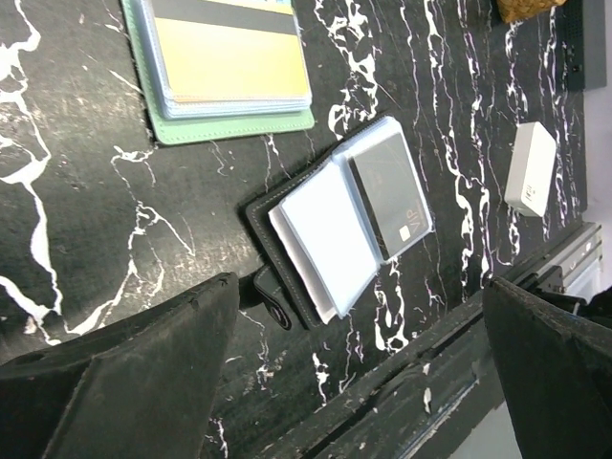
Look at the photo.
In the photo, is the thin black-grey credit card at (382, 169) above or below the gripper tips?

above

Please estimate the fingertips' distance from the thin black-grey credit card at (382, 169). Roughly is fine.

17 cm

